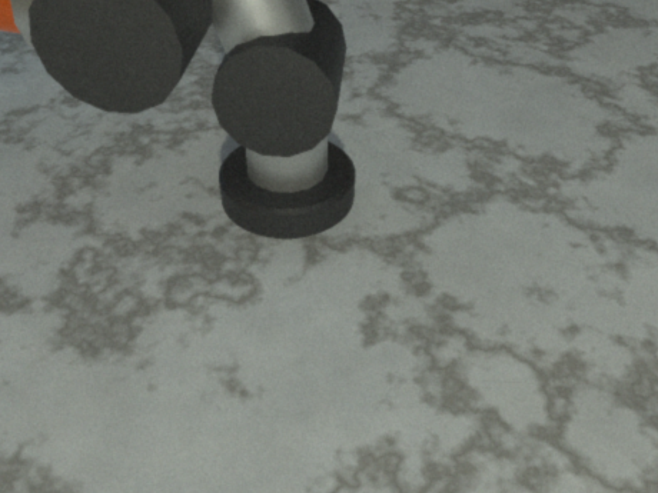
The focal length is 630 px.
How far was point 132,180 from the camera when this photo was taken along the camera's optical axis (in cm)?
61.5

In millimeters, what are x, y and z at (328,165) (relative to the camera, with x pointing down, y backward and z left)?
(-76, -579, 1)

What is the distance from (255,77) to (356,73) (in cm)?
35.2

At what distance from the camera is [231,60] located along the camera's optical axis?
450 mm

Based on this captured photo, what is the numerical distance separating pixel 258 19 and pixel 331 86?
0.071 meters

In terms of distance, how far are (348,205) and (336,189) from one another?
23mm

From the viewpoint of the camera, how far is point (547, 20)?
910mm

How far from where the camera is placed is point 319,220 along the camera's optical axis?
21.52 inches

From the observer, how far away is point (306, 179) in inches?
21.46

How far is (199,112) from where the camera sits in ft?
2.335

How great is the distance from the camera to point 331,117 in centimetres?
47.5

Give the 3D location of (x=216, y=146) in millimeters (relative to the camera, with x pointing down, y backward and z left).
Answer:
(-107, -661, 120)

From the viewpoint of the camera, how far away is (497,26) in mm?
893

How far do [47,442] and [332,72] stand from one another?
1.061 feet

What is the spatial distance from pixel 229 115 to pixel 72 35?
133 millimetres

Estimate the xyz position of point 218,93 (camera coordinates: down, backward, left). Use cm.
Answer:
(-11.6, -46.9, 8.4)

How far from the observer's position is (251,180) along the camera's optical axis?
560mm
